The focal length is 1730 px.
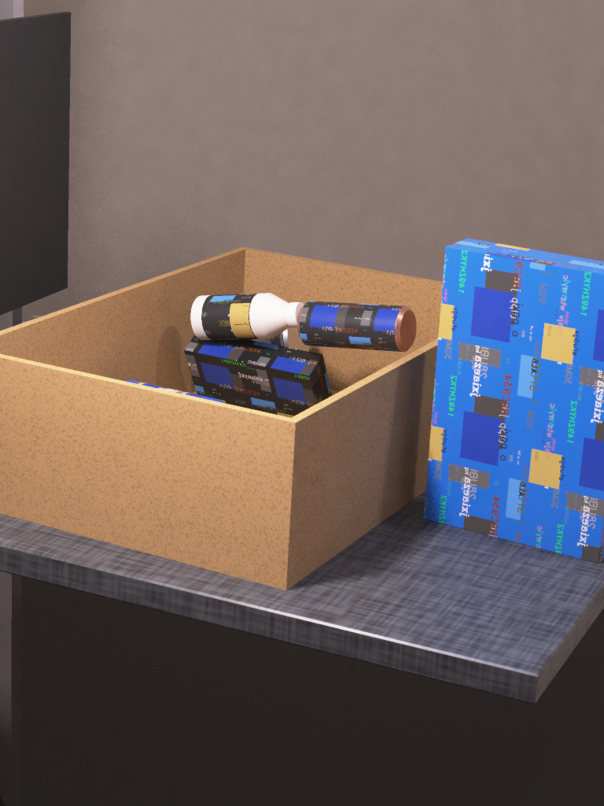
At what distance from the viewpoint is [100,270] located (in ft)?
14.08

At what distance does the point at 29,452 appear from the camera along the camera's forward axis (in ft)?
5.81

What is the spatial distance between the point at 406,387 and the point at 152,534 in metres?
0.32

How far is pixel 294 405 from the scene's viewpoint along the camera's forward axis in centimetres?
209.9

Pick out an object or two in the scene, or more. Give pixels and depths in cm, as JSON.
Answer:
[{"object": "box", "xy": [258, 375], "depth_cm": 209.0}]

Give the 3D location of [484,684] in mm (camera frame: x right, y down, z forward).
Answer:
(163, 251, 1547)

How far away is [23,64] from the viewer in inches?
79.19

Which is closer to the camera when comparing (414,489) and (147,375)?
(414,489)

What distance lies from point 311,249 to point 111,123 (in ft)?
1.96

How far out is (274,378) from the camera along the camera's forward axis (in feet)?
6.82

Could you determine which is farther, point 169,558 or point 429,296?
point 429,296

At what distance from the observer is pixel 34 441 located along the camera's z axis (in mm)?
1765

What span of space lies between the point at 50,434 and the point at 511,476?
1.558ft

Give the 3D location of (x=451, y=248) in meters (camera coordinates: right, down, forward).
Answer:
(0.153, -0.157, 1.765)

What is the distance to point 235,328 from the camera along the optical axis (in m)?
2.07

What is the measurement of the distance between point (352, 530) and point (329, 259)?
2.66 m

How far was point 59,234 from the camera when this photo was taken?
215.5 cm

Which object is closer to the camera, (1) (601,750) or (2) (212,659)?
(1) (601,750)
